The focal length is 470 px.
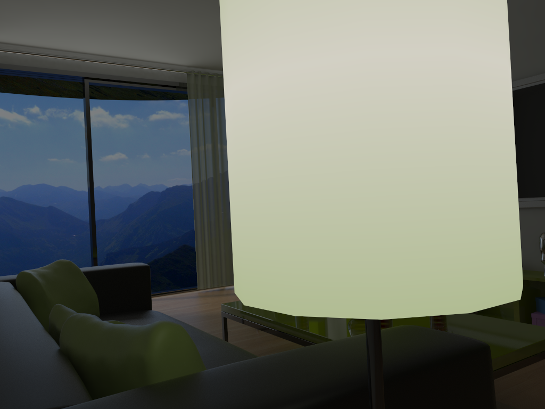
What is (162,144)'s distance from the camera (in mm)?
11416

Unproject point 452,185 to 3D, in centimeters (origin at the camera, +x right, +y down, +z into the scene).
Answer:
(14, -1, 36)

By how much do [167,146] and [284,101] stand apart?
11424 millimetres

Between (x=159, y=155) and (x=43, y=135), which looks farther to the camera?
(x=159, y=155)

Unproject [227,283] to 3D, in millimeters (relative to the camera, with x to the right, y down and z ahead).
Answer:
(-542, 946, 5685)

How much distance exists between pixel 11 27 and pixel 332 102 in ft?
15.4

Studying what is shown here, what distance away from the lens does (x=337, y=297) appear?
14.3 inches

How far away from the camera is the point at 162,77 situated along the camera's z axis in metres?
5.49

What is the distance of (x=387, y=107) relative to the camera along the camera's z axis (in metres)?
0.35

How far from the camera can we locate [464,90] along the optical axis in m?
0.36

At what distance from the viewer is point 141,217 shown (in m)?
11.3

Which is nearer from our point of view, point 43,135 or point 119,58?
point 119,58

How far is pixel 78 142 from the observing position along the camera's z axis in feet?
35.4

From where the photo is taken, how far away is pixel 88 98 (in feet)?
16.6

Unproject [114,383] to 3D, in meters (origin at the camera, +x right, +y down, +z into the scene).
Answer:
(-0.33, 0.37, 0.97)

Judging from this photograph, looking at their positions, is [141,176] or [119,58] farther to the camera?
[141,176]

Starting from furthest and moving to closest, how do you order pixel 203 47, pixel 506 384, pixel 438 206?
pixel 203 47 → pixel 506 384 → pixel 438 206

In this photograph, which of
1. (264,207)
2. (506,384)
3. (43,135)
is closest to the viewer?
(264,207)

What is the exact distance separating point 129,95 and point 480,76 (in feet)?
38.5

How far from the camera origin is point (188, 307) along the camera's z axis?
465 cm

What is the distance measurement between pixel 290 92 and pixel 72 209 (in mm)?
11288

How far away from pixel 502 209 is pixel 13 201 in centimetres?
1124

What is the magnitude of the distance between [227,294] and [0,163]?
7.28 metres
